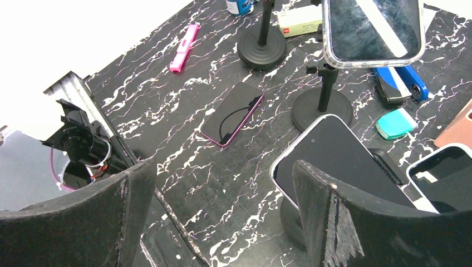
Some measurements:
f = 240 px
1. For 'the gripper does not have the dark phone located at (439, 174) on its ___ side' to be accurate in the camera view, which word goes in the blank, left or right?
left
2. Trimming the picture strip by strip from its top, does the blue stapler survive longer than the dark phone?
no
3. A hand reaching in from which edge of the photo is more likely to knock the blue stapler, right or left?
right
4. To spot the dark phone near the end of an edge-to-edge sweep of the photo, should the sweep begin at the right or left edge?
left
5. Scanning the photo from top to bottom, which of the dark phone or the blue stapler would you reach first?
the blue stapler
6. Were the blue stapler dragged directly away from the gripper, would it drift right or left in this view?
right
